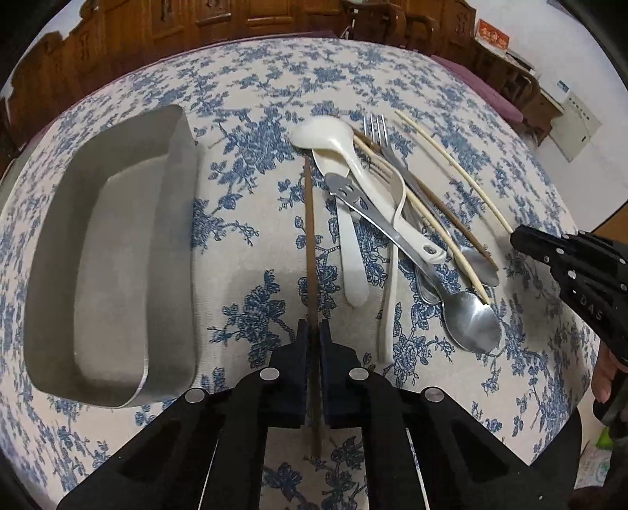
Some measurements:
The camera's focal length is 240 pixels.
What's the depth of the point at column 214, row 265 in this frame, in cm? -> 14.5 centimetres.
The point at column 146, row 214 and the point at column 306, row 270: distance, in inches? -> 5.3 inches.
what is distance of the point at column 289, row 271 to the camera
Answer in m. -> 0.147 metres.
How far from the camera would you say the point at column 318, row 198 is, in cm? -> 17.1 centimetres.
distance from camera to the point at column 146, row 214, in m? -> 0.154 metres.
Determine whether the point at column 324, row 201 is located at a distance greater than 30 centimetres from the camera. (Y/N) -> N.
